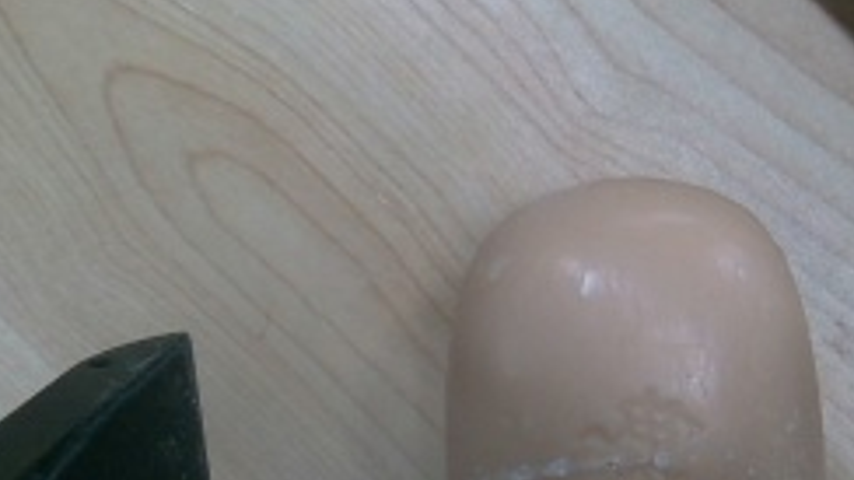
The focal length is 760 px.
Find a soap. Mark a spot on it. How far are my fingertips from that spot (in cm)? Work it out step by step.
Where the fingertips would meet: at (562, 387), depth ≈ 11.2 cm
Soap: at (635, 422), depth ≈ 10.4 cm
Ahead = object depth - fingertip depth = 10.4 - 11.2 = -0.8 cm
Right of the fingertips ≈ 0.9 cm
Down from the fingertips ≈ 0.4 cm
Total distance = √(ahead² + right² + down²) = √((-0.8)² + 0.9² + 0.4²) = 1.3 cm
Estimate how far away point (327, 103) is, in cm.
13.5
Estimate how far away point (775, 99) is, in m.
0.130
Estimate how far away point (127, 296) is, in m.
0.138
